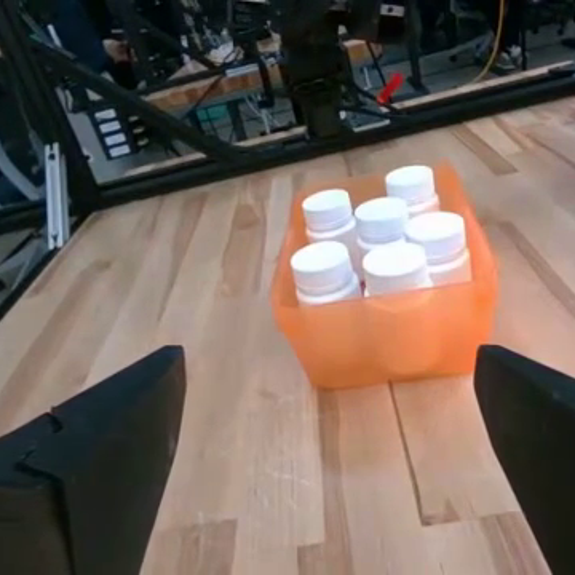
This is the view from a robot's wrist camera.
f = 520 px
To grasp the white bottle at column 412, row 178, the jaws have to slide right.
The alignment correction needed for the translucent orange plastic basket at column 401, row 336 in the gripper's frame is 2in right and 3in down.
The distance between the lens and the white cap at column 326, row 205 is 13in.
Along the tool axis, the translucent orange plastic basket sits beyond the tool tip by 6in.
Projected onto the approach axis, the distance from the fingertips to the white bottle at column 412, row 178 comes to 12in.
